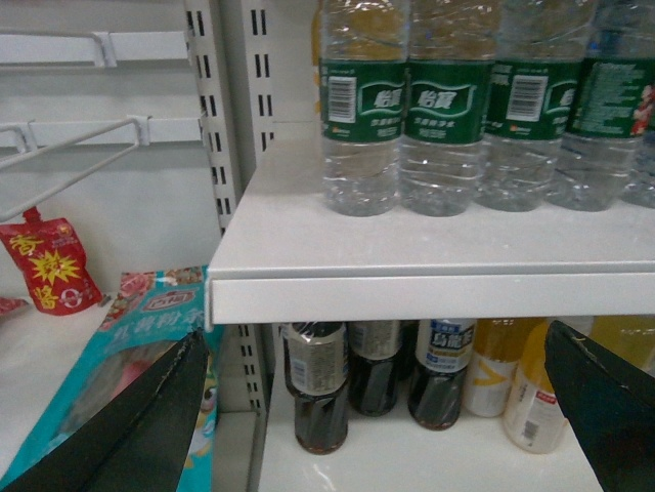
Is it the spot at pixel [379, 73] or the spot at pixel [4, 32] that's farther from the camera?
spot at pixel [4, 32]
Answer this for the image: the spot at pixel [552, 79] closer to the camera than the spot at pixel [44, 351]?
yep
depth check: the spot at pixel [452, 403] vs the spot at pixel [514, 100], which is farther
spot at pixel [452, 403]
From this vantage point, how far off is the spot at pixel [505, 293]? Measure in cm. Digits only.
26.8
